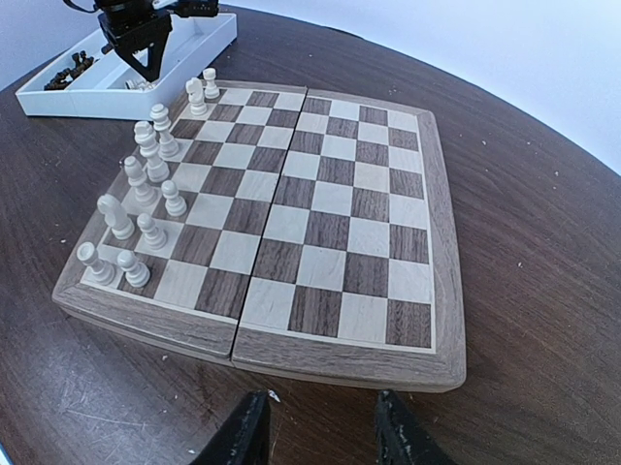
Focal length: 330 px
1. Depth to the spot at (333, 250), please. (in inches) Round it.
About 9 inches
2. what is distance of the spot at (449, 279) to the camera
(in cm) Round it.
About 22 centimetres
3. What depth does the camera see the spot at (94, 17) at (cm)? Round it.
About 52 centimetres
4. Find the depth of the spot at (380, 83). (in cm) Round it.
About 42 centimetres
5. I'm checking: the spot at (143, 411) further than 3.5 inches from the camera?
Yep
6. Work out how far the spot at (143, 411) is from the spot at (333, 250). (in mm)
About 168 millimetres
